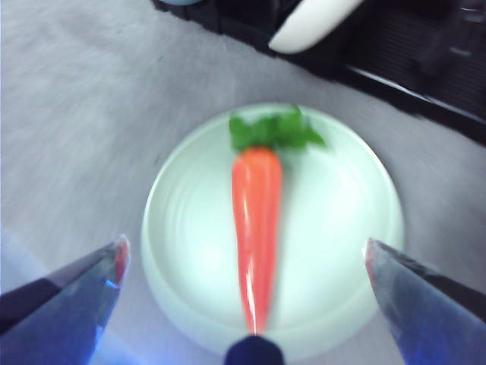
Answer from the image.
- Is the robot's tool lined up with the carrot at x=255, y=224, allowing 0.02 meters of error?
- no
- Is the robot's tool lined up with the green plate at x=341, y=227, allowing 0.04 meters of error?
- no
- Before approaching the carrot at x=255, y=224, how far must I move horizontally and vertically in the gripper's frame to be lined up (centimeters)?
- The alignment correction needed for the carrot at x=255, y=224 in the end effector's frame is 0.5 centimeters right and 5.4 centimeters down.
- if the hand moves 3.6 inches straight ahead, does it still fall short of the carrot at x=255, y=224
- yes
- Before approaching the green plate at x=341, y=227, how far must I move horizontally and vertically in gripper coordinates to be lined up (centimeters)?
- The gripper should go 7.5 centimeters right and 6.2 centimeters down.
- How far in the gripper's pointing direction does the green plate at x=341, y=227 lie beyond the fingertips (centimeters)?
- About 12.9 centimeters along the axis.
